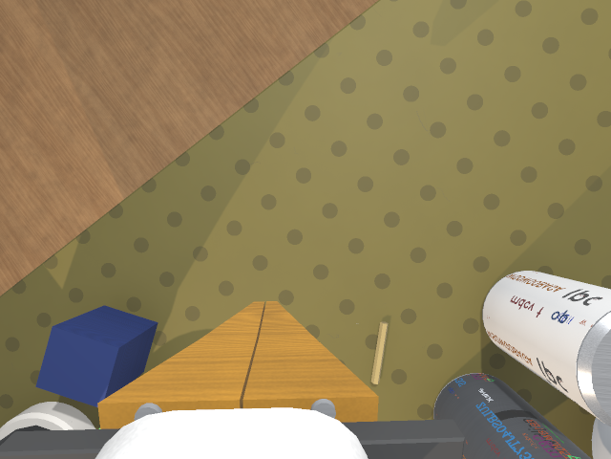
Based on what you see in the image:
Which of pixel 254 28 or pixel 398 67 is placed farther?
pixel 254 28

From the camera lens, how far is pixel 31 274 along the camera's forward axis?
297mm

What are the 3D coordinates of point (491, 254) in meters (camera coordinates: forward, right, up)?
(0.280, 0.160, -0.022)

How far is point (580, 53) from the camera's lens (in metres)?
0.272

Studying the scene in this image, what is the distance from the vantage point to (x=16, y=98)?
44.90 inches

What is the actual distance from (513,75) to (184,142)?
1048 millimetres

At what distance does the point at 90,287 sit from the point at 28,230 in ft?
3.831

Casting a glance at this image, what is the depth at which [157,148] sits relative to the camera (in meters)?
1.127

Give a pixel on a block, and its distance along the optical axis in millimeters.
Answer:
(95, 354), 237 millimeters

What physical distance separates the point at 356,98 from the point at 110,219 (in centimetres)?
24.3

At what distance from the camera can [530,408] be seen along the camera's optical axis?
232 millimetres

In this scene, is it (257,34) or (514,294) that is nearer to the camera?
(514,294)

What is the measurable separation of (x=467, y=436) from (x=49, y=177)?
55.40 inches

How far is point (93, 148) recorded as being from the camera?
1.136 meters

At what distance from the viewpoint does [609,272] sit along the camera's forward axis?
0.907 feet

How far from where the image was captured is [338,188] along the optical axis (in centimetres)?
28.3

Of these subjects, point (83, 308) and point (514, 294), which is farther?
point (83, 308)

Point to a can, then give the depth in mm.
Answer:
(556, 334), 194 mm

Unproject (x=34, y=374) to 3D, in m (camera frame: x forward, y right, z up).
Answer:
(0.300, -0.249, -0.133)
